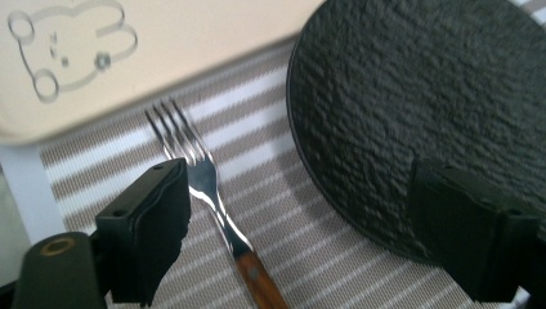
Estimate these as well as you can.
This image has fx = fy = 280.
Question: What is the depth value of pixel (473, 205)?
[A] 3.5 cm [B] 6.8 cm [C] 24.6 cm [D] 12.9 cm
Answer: B

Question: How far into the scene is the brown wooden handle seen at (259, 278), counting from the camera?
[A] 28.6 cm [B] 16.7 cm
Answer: B

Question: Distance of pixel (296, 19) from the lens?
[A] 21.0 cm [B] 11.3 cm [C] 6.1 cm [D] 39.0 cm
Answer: A

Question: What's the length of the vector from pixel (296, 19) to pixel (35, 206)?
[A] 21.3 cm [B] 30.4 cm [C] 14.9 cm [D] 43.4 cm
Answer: A

